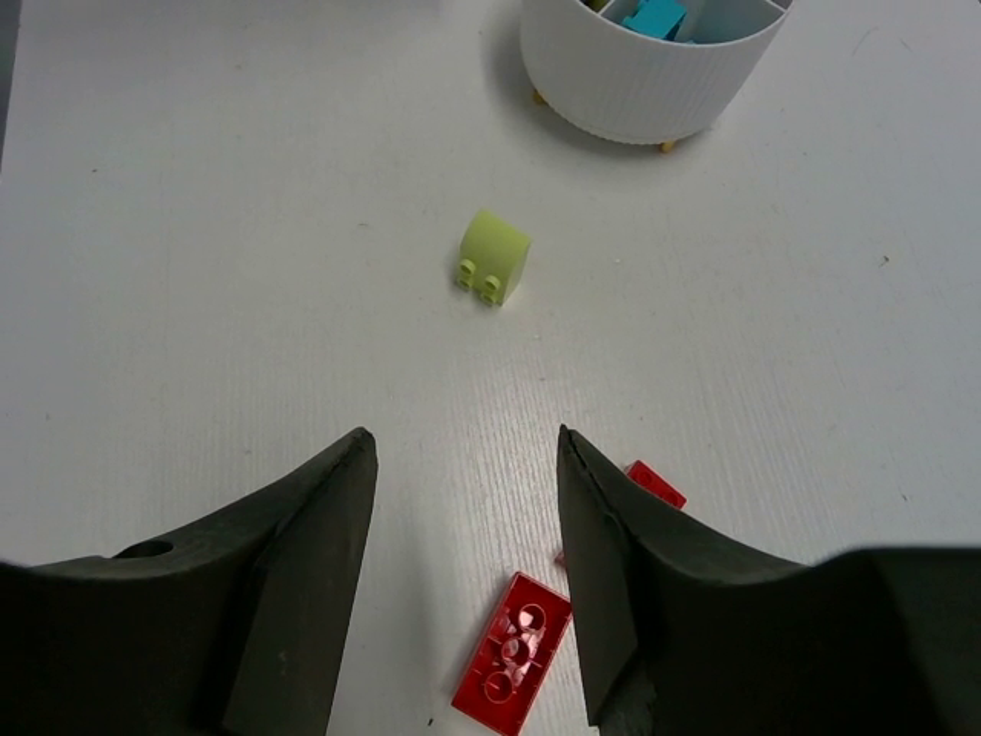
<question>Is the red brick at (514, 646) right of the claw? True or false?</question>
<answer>true</answer>
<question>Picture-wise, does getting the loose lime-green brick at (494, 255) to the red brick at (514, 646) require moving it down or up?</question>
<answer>down</answer>
